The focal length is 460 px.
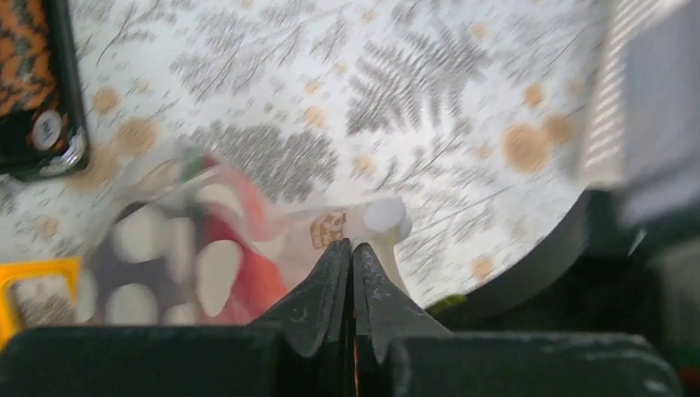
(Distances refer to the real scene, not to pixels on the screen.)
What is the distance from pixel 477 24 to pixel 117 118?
33.2 centimetres

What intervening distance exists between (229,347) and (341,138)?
1.184ft

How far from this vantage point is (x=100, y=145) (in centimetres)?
35.5

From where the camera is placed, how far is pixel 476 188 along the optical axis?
400 mm

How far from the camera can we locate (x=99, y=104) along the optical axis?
36.1 cm

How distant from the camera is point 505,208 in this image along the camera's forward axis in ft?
1.315

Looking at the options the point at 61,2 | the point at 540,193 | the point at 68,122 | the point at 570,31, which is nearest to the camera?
the point at 68,122

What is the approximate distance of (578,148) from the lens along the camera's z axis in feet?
1.395

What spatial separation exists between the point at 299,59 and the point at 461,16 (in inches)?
6.46

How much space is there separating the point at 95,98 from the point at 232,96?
4.17 inches

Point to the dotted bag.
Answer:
(169,265)

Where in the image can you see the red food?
[248, 265]

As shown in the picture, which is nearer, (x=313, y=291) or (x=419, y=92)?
(x=313, y=291)

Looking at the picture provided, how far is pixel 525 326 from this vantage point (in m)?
0.125

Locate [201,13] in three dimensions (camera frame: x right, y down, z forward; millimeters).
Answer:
(-127, -158, 391)

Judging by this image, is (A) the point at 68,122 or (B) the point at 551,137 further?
(B) the point at 551,137

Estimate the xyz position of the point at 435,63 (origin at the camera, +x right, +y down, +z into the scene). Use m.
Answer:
(0.079, -0.124, 0.419)

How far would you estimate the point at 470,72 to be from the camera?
1.389 feet

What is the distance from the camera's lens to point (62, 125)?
0.324m
